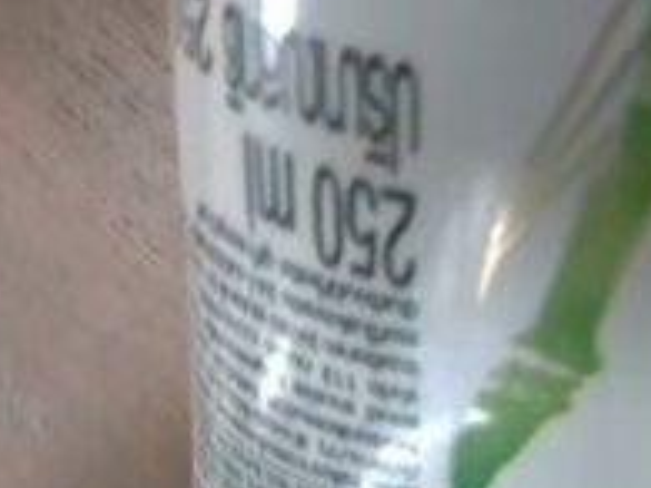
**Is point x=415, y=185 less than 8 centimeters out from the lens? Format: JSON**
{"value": true}

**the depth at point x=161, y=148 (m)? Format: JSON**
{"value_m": 0.146}

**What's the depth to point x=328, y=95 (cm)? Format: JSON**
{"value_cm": 6.1}

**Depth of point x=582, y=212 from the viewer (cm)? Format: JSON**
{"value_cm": 6.0}

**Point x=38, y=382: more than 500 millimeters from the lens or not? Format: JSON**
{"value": false}

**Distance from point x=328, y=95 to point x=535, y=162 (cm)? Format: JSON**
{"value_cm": 1.2}

